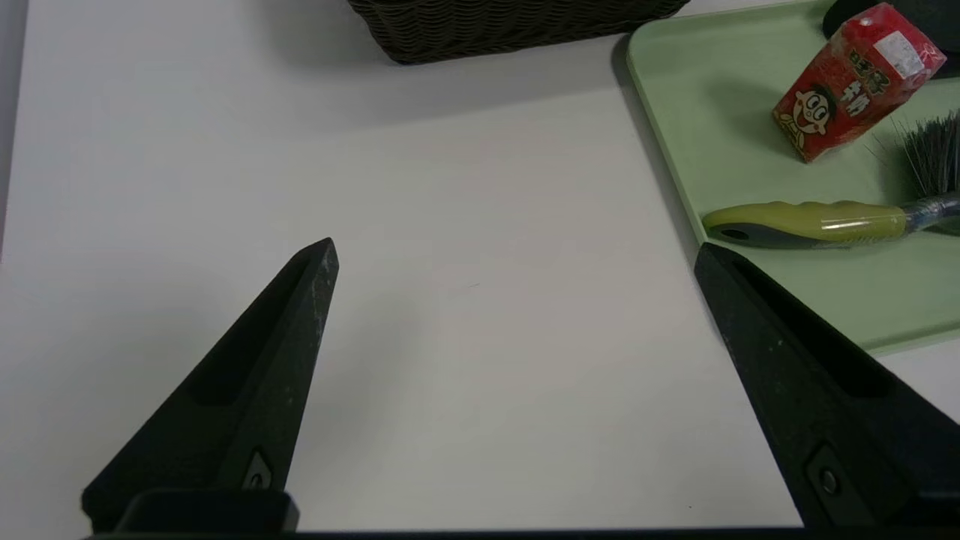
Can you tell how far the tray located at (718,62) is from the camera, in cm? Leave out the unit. 36.7
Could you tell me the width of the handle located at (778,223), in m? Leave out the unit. 0.028
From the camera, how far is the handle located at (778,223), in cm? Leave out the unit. 28.9
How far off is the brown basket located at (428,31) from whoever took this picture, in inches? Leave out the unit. 12.5
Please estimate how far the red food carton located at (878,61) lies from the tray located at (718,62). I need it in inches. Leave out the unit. 4.6
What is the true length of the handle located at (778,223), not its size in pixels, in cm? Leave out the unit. 11.6
